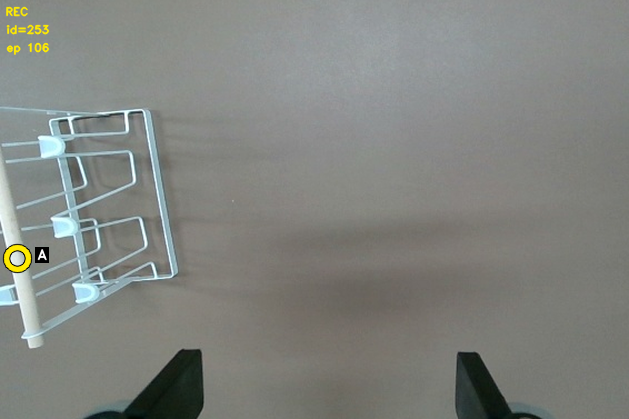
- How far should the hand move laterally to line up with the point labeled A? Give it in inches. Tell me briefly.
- 13 inches left to line up with the point labeled A.
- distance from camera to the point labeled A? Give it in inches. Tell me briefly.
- The depth is 16 inches.
